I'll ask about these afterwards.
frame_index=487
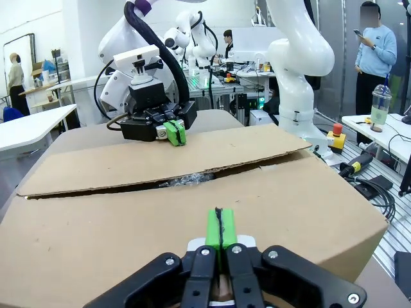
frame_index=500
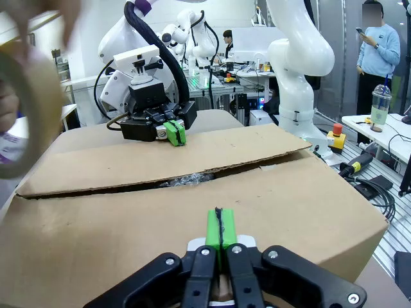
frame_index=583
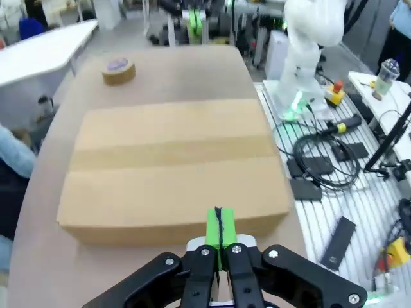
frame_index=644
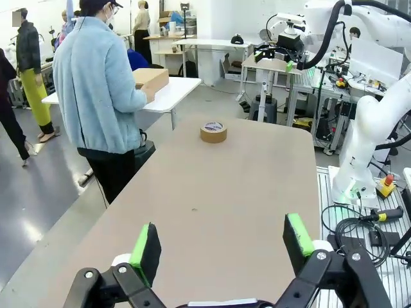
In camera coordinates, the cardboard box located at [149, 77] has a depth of 1.37 m.
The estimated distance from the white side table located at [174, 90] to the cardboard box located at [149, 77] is 0.19 m.
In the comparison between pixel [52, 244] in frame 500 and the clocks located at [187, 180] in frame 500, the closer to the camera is pixel [52, 244] in frame 500.
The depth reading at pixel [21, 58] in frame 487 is 3.58 m.
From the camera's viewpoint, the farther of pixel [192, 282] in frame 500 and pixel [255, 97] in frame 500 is pixel [255, 97] in frame 500.
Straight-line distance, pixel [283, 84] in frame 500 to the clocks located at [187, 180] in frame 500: 0.56 m.
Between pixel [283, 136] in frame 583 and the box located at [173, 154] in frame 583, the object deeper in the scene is pixel [283, 136] in frame 583.
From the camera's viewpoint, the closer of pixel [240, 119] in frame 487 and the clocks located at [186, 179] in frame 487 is the clocks located at [186, 179] in frame 487.
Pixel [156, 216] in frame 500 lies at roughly 0.18 m from the camera.
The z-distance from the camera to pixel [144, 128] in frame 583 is 0.41 m.
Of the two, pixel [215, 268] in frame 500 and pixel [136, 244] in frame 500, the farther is pixel [136, 244] in frame 500.
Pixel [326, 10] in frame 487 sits 2.63 m from the camera.
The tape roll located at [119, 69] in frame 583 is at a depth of 0.66 m.
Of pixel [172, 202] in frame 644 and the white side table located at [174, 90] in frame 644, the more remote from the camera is the white side table located at [174, 90] in frame 644.
